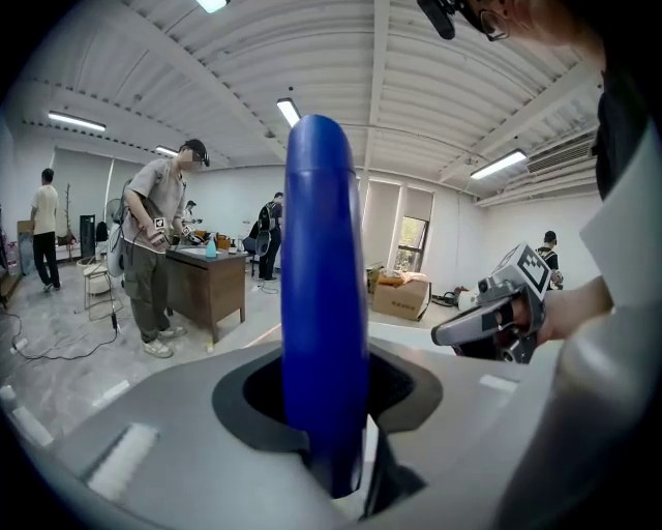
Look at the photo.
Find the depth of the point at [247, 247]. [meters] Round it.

3.2 m

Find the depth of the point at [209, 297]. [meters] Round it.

1.0 m

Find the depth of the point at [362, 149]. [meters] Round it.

2.8 m

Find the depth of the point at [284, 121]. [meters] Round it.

2.1 m

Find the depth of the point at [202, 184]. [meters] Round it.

3.9 m

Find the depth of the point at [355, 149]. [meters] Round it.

2.8 m

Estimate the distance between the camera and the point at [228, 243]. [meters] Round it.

3.9 m

